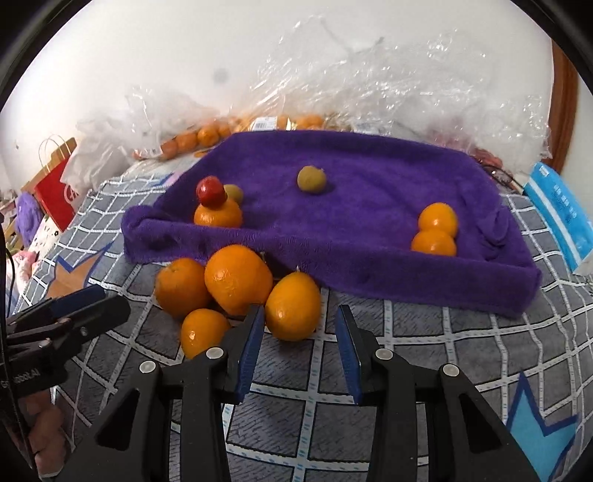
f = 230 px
Estimate the yellow-green fruit at <311, 180>'s real width, not how big it looks in the image. Answer in centimetres. Around 2.7 cm across.
The yellow-green fruit at <311, 180> is how far from the camera, in centimetres? It's 20.7 cm away.
Depth of the purple towel at <367, 174> from the viewer, in centimetres? Depth: 23.8 cm.
